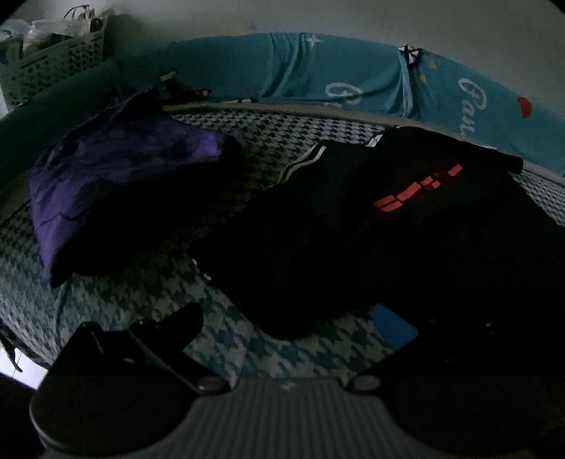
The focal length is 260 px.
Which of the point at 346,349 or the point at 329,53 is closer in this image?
the point at 346,349

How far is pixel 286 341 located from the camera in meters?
0.179

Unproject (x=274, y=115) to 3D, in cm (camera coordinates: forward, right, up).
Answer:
(45.7, -2.6, 23.8)

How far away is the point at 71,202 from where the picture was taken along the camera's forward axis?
175mm

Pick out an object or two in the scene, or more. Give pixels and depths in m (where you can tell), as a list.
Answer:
- turquoise printed bumper (318, 71): 0.454 m
- purple garment (117, 177): 0.205 m
- white laundry basket (49, 60)
- houndstooth bedsheet (148, 293): 0.198 m

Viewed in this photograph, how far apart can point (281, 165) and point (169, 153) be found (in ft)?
0.492

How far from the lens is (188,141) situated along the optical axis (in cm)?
27.2

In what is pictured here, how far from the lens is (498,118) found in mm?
408

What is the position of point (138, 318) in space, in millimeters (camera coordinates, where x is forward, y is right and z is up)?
(182, -121, -62)

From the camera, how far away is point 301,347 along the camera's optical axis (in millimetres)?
176

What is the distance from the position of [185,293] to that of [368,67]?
1.715ft

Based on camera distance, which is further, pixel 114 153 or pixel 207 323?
pixel 114 153

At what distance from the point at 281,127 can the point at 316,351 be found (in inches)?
14.69

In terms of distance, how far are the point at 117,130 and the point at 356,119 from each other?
0.414 metres

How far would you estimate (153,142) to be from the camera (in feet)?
0.875

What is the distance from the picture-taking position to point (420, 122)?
45.8cm

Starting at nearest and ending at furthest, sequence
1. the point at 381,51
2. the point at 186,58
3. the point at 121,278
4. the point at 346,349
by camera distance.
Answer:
the point at 346,349 → the point at 121,278 → the point at 381,51 → the point at 186,58

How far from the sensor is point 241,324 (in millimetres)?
188
